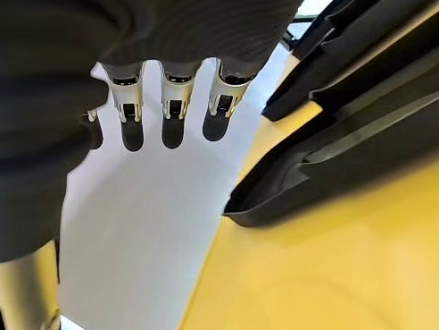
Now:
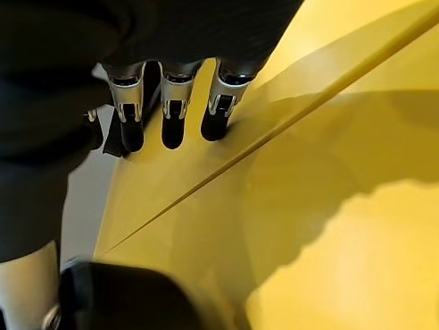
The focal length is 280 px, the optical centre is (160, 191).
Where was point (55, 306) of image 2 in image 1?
on the gripper
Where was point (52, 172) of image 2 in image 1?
on the gripper
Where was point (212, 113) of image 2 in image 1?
on the gripper
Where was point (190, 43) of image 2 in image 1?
on the gripper
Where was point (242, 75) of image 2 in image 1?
on the gripper
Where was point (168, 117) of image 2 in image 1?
on the gripper
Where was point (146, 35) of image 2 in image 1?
on the gripper
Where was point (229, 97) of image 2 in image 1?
on the gripper
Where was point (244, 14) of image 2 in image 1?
on the gripper
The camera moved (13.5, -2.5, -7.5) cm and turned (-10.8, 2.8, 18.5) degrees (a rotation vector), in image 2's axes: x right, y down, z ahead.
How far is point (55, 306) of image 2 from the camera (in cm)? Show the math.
In image 1: it moves with the camera, so can't triangulate
Depth ~ 9.4 cm
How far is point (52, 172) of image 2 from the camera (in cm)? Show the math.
In image 1: it moves with the camera, so can't triangulate
Depth ~ 5.9 cm
